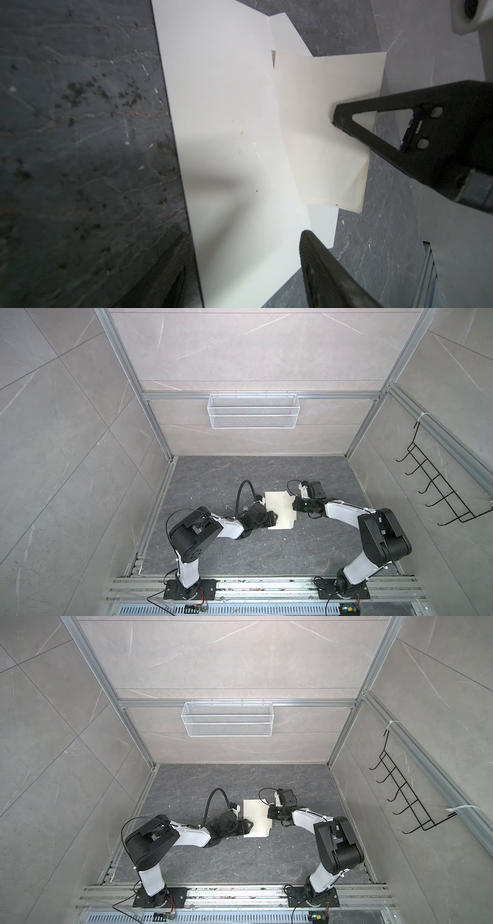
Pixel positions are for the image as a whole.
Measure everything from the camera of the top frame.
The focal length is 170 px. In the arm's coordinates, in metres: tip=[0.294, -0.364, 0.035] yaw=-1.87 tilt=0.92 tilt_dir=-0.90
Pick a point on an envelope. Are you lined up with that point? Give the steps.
Envelope: pixel (226, 133)
Going straight down, the gripper lands at: (224, 238)
Offset right in the picture ≈ -0.002 m
Offset up in the picture ≈ 0.064 m
Picture right, in the arm's axes = (cos(yaw), sin(yaw)) = (cos(-1.87), sin(-1.87)) = (-0.295, -0.956)
Picture up, in the arm's axes = (-sin(yaw), cos(yaw)) = (0.956, -0.295)
Move = offset right × picture right + offset up × picture up = -0.002 × (-0.295, -0.956) + 0.064 × (0.956, -0.295) = (0.062, -0.017) m
New position = tip + move = (0.294, -0.364) + (0.062, -0.017) = (0.356, -0.381) m
Distance to move = √(0.062² + (-0.017)²) = 0.064 m
Lined up (within 0.02 m)? 0.064 ≥ 0.02, so no
